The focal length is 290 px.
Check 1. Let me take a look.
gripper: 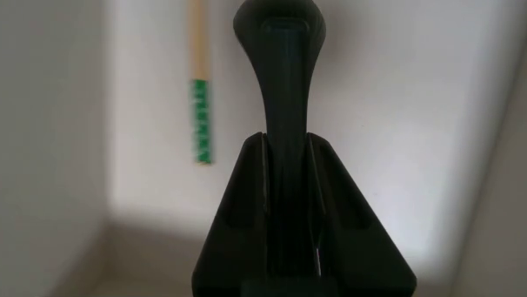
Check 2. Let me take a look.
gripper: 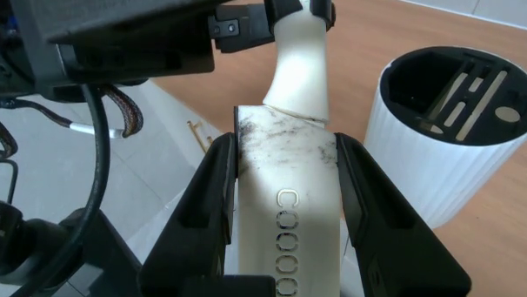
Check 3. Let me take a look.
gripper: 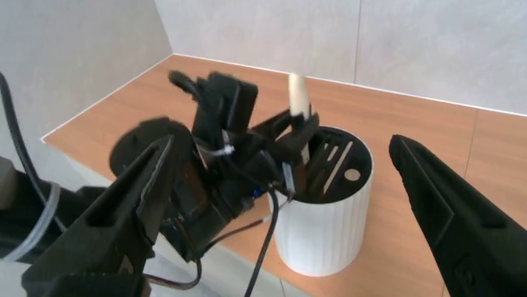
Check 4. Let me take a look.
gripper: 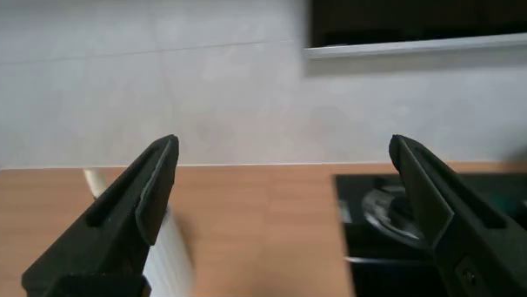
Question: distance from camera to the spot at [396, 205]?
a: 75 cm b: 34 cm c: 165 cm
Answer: a: 75 cm

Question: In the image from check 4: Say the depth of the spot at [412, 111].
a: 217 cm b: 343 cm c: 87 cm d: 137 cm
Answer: c: 87 cm

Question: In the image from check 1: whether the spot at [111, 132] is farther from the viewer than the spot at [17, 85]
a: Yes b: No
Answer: a: Yes

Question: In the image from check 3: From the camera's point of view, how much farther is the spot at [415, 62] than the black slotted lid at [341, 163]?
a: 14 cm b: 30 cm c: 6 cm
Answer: b: 30 cm

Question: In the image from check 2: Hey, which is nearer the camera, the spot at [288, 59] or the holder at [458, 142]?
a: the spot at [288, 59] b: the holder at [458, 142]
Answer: a: the spot at [288, 59]

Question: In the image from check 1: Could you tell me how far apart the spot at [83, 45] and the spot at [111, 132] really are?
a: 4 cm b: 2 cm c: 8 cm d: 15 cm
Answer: c: 8 cm

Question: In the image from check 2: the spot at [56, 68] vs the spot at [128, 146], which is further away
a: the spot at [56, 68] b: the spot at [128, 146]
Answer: b: the spot at [128, 146]

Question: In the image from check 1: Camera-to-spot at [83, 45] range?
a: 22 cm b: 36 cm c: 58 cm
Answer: a: 22 cm

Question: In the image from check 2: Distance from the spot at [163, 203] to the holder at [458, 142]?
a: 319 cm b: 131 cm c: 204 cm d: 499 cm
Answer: b: 131 cm

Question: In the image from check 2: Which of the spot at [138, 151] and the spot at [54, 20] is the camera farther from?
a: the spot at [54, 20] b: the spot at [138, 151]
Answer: b: the spot at [138, 151]

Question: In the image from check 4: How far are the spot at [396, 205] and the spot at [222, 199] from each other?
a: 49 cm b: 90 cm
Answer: a: 49 cm

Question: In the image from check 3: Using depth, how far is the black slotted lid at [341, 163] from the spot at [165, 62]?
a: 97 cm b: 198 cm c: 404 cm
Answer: a: 97 cm

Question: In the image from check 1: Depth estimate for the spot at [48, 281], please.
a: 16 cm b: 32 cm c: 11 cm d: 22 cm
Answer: d: 22 cm

